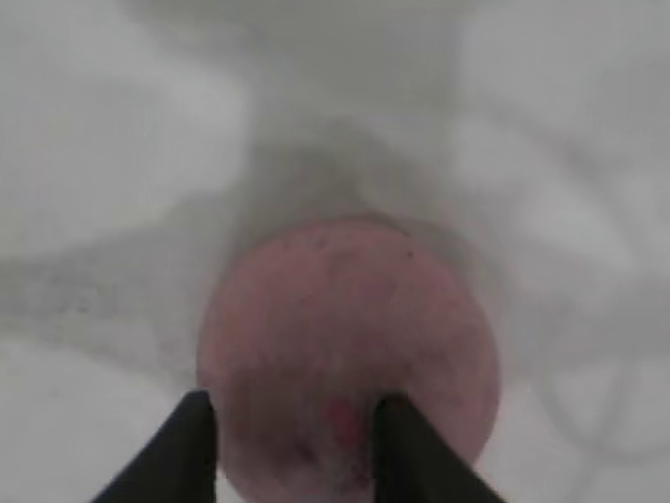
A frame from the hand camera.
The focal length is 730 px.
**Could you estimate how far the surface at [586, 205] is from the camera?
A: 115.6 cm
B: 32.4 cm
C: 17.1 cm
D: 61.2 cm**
C

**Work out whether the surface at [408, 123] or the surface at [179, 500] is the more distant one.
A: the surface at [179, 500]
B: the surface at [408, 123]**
B

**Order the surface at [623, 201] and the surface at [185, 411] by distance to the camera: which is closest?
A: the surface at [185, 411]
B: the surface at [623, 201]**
A

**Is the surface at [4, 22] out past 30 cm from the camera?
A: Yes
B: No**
B

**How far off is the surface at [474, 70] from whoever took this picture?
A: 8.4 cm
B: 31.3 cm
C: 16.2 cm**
C

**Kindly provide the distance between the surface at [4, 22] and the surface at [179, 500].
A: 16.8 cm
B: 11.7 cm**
B

